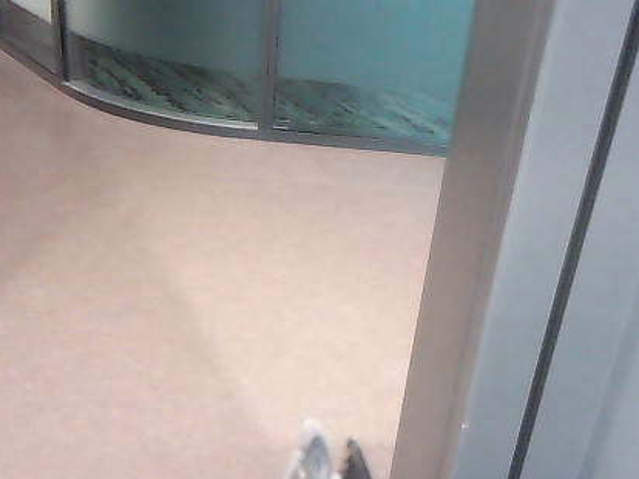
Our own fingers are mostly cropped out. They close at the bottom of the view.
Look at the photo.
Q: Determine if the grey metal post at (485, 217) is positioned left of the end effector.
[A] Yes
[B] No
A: B
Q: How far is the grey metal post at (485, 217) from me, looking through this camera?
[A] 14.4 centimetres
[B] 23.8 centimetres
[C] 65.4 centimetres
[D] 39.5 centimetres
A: B
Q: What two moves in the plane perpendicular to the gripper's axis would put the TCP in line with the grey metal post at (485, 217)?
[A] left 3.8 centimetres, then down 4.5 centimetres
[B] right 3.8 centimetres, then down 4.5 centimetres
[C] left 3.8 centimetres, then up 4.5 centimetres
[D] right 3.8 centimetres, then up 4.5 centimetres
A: B
